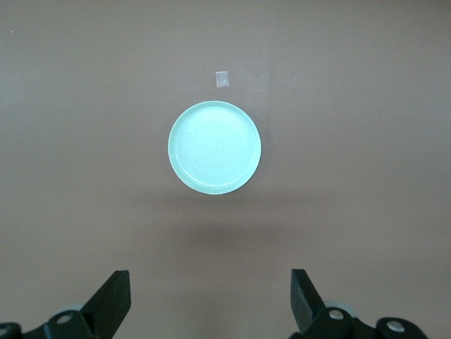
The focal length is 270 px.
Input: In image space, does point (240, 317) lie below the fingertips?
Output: yes
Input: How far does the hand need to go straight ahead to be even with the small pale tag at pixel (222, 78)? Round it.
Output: 39 centimeters
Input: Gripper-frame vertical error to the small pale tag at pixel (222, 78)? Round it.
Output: up 21 centimeters
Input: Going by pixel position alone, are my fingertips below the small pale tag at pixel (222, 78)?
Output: yes
